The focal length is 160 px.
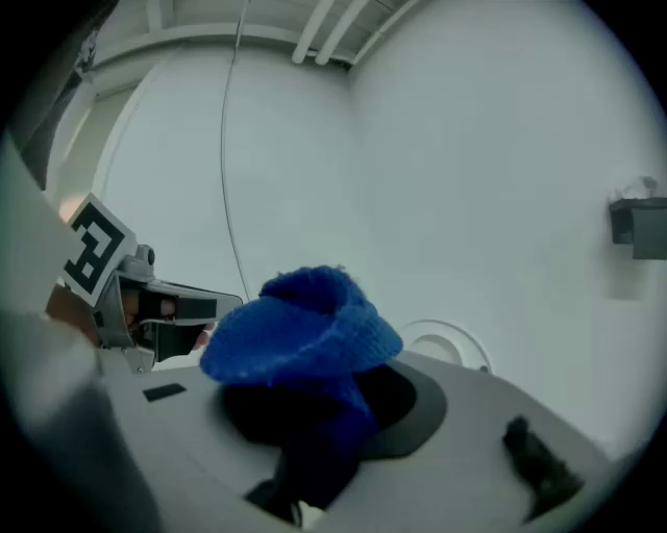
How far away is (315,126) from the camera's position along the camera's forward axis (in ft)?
1.779
